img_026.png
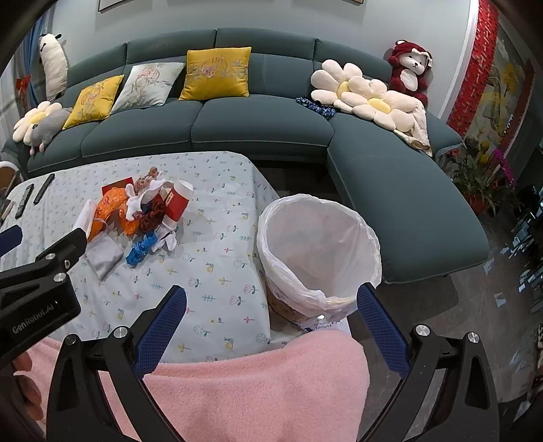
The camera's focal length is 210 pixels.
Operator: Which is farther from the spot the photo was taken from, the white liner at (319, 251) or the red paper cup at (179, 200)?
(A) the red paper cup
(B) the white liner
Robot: (B) the white liner
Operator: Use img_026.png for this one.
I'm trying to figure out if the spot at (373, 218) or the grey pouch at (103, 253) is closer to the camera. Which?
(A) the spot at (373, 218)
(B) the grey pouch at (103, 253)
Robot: (B) the grey pouch at (103, 253)
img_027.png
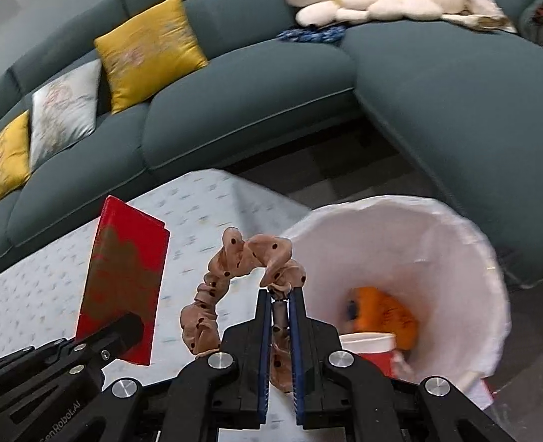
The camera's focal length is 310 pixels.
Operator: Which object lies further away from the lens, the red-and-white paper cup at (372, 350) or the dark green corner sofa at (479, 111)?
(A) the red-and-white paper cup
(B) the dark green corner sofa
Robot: (B) the dark green corner sofa
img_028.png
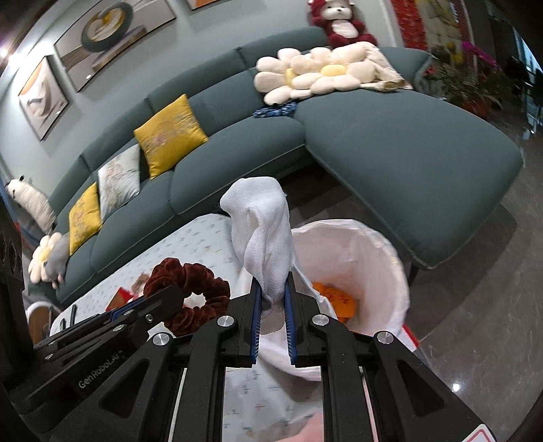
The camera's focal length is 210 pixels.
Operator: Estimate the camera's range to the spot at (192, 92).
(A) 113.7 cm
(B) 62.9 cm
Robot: (A) 113.7 cm
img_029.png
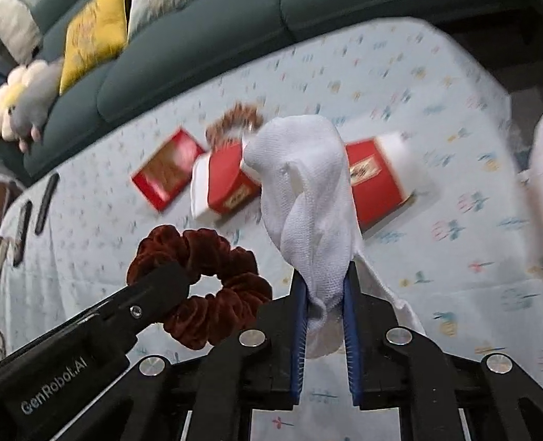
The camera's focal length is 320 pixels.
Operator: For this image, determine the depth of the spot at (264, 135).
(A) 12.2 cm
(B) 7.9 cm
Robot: (A) 12.2 cm
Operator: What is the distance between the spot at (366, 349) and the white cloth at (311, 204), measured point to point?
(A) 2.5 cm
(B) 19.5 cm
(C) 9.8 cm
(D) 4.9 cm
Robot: (D) 4.9 cm
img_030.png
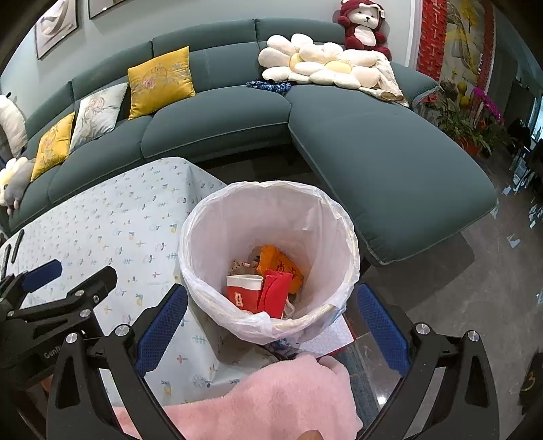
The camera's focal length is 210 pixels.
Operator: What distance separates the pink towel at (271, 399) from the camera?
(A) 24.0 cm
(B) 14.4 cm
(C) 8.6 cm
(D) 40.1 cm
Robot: (B) 14.4 cm
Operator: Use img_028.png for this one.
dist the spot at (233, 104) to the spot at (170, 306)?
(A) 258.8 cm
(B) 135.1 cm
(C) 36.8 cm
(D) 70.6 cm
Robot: (B) 135.1 cm
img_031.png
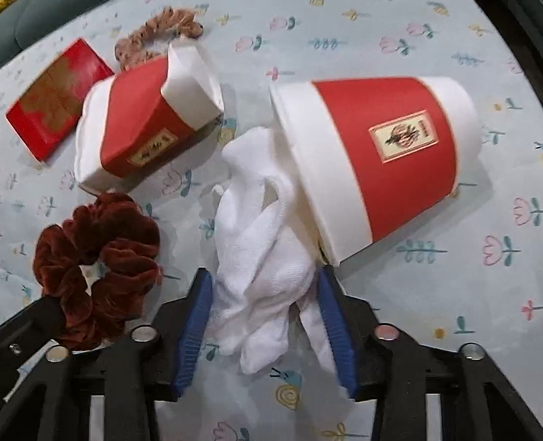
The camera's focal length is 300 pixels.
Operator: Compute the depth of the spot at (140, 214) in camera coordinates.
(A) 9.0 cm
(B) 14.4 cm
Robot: (B) 14.4 cm
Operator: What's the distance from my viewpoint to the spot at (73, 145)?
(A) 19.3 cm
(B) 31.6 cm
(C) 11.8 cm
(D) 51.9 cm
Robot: (A) 19.3 cm
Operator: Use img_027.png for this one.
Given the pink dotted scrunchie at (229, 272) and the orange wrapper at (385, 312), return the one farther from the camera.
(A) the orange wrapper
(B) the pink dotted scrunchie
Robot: (A) the orange wrapper
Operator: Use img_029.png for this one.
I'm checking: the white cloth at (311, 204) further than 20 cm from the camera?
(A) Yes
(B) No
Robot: (B) No
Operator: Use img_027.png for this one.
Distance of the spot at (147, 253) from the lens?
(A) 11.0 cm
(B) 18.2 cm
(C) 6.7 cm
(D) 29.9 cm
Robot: (B) 18.2 cm
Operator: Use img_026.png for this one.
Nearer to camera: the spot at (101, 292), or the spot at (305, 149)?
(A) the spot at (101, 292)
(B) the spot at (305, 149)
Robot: (A) the spot at (101, 292)
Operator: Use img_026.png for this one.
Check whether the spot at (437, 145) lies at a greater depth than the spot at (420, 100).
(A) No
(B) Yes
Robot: (A) No
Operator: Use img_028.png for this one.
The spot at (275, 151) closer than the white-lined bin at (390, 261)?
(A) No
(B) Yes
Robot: (A) No
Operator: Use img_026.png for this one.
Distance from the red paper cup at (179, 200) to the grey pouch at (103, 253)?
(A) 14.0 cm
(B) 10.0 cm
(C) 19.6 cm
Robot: (C) 19.6 cm
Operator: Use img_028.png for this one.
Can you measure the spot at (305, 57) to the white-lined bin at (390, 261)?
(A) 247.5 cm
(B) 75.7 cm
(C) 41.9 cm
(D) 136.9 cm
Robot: (D) 136.9 cm
